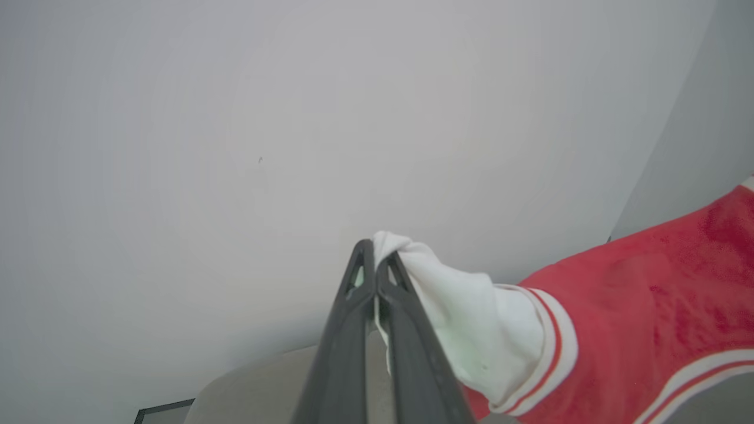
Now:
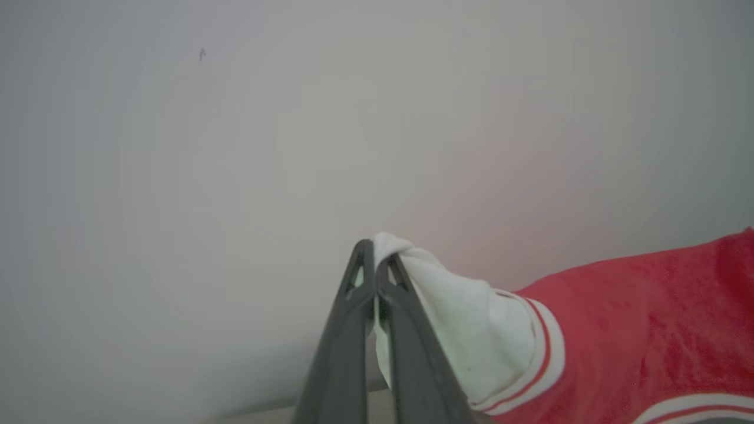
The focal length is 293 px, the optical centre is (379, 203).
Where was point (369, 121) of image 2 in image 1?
[342, 178]
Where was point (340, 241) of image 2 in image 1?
[323, 240]
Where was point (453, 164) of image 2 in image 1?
[388, 199]
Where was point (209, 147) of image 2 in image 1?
[250, 191]
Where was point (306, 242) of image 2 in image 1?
[301, 241]
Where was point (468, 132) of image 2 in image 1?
[395, 183]
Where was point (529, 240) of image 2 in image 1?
[432, 238]
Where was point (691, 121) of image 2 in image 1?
[517, 176]
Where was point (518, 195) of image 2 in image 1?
[424, 214]
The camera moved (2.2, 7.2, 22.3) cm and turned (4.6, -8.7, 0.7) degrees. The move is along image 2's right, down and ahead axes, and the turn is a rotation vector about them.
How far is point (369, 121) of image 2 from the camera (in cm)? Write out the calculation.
Match in image 1: (342, 178)
Lens distortion: small
Corrected for the turn = (342, 178) rotated by (-4.6, 8.7, -0.7) degrees = (387, 202)
Disparity in y = 202 - 121 = 81 px
Pixels from centre = 202 - 203 = -1 px
Depth = (focal length * move down - pixels from centre * move ahead) / disparity = (293 * 7.2 - (-1) * 22.3) / 81 = (2109.6 - (-22.3)) / 81 = 2131.9 / 81 = 26.3 cm
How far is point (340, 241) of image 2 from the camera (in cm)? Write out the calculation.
Match in image 1: (323, 240)
Lens distortion: small
Corrected for the turn = (323, 240) rotated by (-4.6, 8.7, -0.7) degrees = (368, 264)
Disparity in x = 368 - 340 = 28 px
Pixels from centre = 368 - 379 = -11 px
Depth = (focal length * move right - pixels from centre * move ahead) / disparity = (293 * 2.2 - (-11) * 22.3) / 28 = (644.6 - (-245.3)) / 28 = 889.9 / 28 = 31.8 cm
